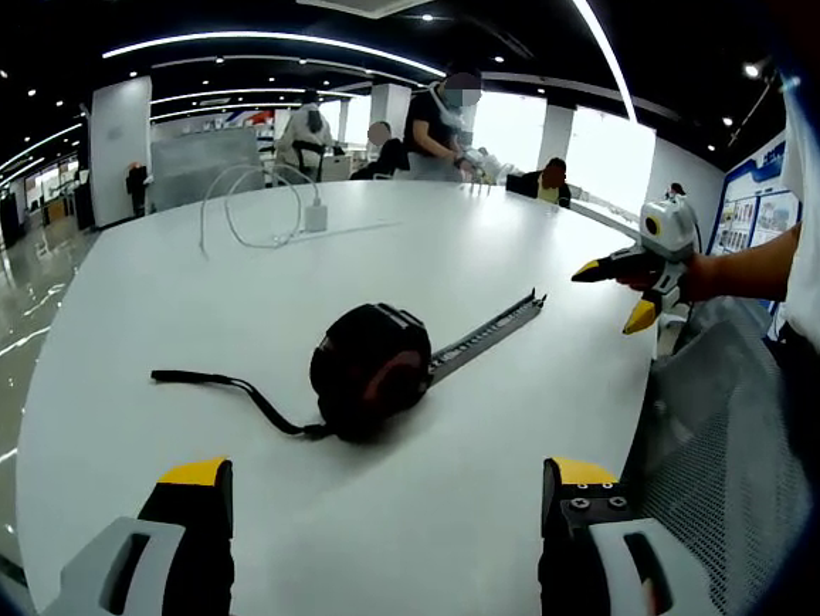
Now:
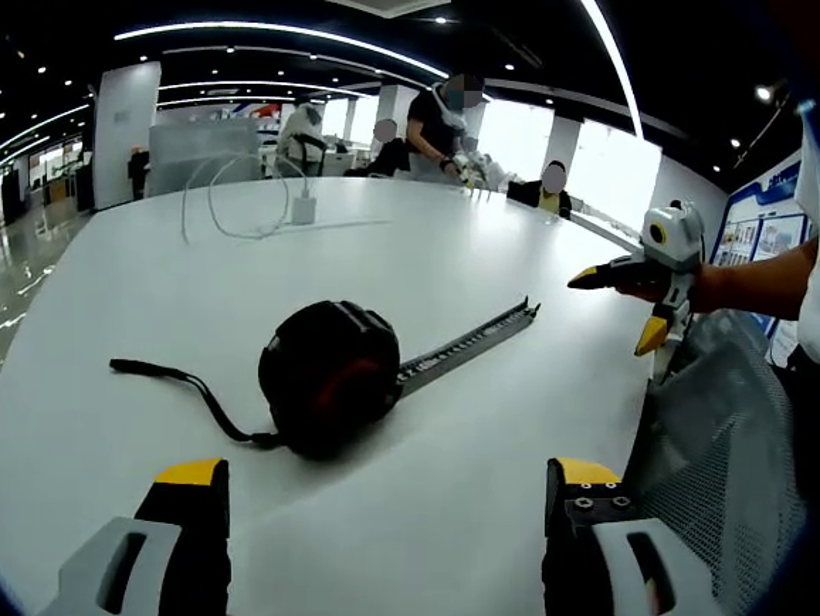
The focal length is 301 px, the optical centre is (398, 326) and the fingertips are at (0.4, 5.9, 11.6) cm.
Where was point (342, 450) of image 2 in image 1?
[380, 437]
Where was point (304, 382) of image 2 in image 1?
[356, 375]
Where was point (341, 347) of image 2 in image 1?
[385, 342]
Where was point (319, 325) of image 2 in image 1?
[366, 325]
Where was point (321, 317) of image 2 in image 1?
[366, 318]
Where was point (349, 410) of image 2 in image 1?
[390, 399]
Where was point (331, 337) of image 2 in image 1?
[377, 334]
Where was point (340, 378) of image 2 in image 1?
[384, 370]
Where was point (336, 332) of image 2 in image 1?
[382, 330]
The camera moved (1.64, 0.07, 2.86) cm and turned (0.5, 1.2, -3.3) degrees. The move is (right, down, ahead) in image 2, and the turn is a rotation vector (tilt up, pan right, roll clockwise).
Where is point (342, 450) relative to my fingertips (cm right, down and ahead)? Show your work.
Same point in image 1: (380, 437)
Lens distortion: too large to triangulate
Depth ≈ 18.2 cm
Right of the camera ≈ -3.7 cm
Down from the camera ≈ 8.1 cm
From the fingertips = (right, down, depth) - fingertips = (-3.7, 8.1, 18.2) - (0.4, 5.9, 11.6) = (-4.1, 2.2, 6.6) cm
Would closing now pinch that exact spot? no
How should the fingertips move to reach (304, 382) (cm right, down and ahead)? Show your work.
Same point in image 1: (356, 375)
Lens distortion: too large to triangulate
Depth ≈ 14.1 cm
Right of the camera ≈ -4.7 cm
Down from the camera ≈ 2.8 cm
From the fingertips = (right, down, depth) - fingertips = (-4.7, 2.8, 14.1) - (0.4, 5.9, 11.6) = (-5.1, -3.1, 2.5) cm
Would closing now pinch that exact spot? no
